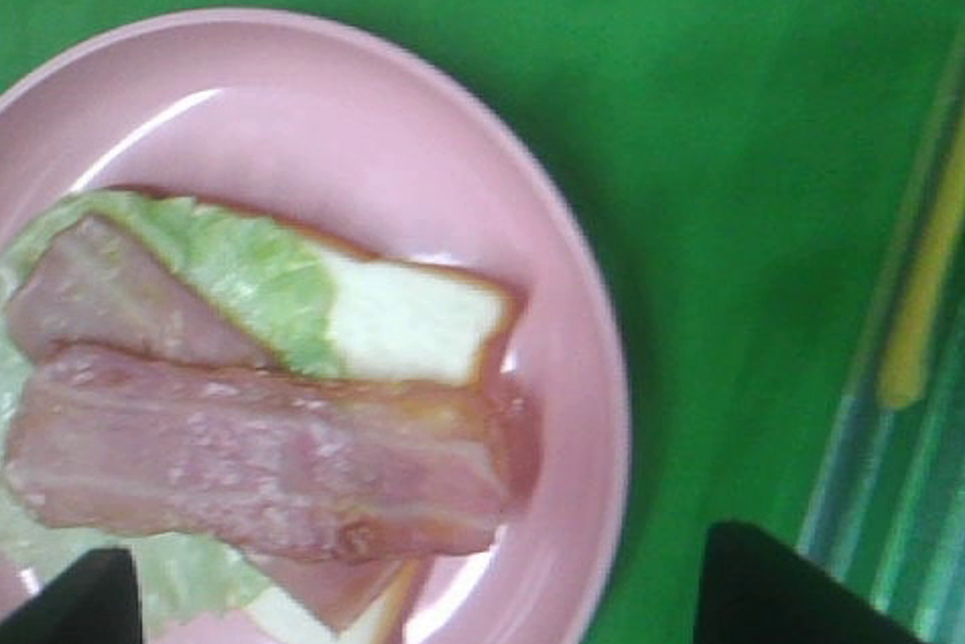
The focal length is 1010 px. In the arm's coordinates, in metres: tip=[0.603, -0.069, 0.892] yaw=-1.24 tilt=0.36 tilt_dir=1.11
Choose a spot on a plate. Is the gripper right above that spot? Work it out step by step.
Plate: pixel (301, 116)
Spot straight below the gripper: (535, 404)
Error right in the image ~ -0.067 m
Error up in the image ~ 0.076 m
Image right, in the arm's axes = (cos(yaw), sin(yaw)) = (cos(-1.24), sin(-1.24)) = (0.325, -0.946)
Image up, in the arm's axes = (-sin(yaw), cos(yaw)) = (0.946, 0.325)
Move = error right * image right + error up * image up = -0.067 * (0.325, -0.946) + 0.076 * (0.946, 0.325) = (0.050, 0.088) m
Goal = tip + move = (0.603, -0.069) + (0.050, 0.088) = (0.653, 0.019) m
Length of the move = sqrt(0.050**2 + 0.088**2) = 0.101 m
Lined up (within 0.02 m)? 0.101 >= 0.02, so no
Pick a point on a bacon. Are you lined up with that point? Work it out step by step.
Bacon: pixel (277, 464)
Spot straight below the gripper: (535, 404)
Error right in the image ~ -0.063 m
Error up in the image ~ -0.014 m
Image right, in the arm's axes = (cos(yaw), sin(yaw)) = (cos(-1.24), sin(-1.24)) = (0.325, -0.946)
Image up, in the arm's axes = (-sin(yaw), cos(yaw)) = (0.946, 0.325)
Move = error right * image right + error up * image up = -0.063 * (0.325, -0.946) + (-0.014) * (0.946, 0.325) = (-0.034, 0.055) m
Goal = tip + move = (0.603, -0.069) + (-0.034, 0.055) = (0.569, -0.014) m
Length of the move = sqrt((-0.034)**2 + 0.055**2) = 0.065 m
Lined up (within 0.02 m)? 0.065 >= 0.02, so no
